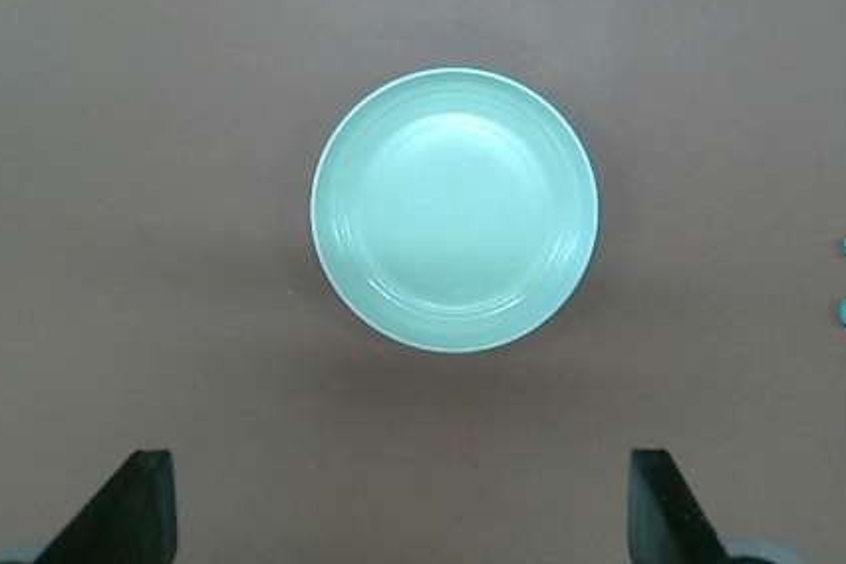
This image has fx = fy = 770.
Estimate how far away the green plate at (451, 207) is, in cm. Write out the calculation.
True size ≈ 19.8 cm
Opposite edges: (310, 210), (598, 210)
Apparent size = 598 − 310 = 288 px
Distance from the camera = focal length × true size / apparent size = 770 × 19.8 / 288 = 52.9 cm
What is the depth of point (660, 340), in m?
0.561
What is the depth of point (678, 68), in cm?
54.6
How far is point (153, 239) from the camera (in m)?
0.562
